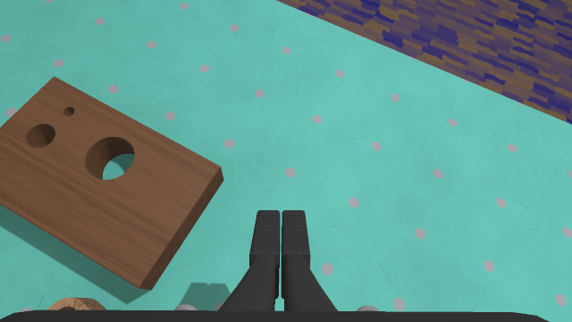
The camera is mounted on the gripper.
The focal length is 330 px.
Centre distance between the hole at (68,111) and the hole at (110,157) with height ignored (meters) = 0.040
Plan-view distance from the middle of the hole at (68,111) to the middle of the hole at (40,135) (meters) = 0.020
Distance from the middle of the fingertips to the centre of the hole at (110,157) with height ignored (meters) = 0.103
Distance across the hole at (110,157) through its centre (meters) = 0.026
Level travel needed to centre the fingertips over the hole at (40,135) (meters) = 0.144
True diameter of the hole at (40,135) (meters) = 0.015
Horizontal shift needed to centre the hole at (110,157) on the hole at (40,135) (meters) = 0.041
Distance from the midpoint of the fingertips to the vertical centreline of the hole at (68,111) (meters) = 0.142
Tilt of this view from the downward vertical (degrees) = 24
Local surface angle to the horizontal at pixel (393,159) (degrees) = 0
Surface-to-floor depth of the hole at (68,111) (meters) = 0.006
